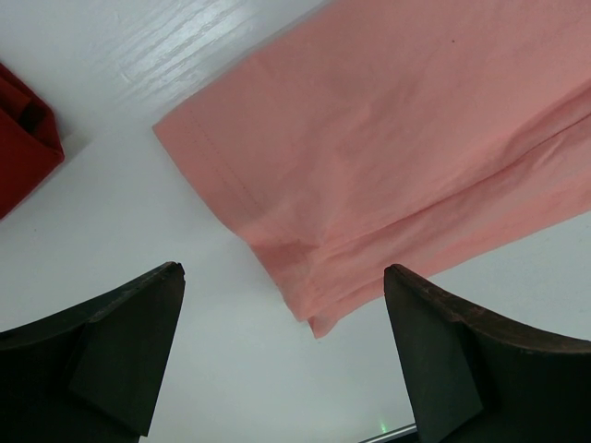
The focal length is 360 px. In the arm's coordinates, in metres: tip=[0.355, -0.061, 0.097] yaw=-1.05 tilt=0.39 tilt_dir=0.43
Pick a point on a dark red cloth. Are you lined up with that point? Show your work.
Dark red cloth: pixel (31, 151)
Where the gripper would land: (283, 195)
Error right in the image ≈ -0.123 m
Error up in the image ≈ 0.035 m
Image right, in the arm's axes = (cos(yaw), sin(yaw)) = (cos(-1.05), sin(-1.05)) = (0.498, -0.867)
Image up, in the arm's axes = (-sin(yaw), cos(yaw)) = (0.867, 0.498)
Move = error right × image right + error up × image up = -0.123 × (0.498, -0.867) + 0.035 × (0.867, 0.498) = (-0.031, 0.124) m
New position = tip + move = (0.355, -0.061) + (-0.031, 0.124) = (0.324, 0.063) m
Distance to move = √((-0.031)² + 0.124²) = 0.128 m
Lined up (within 0.02 m)? 0.128 ≥ 0.02, so no
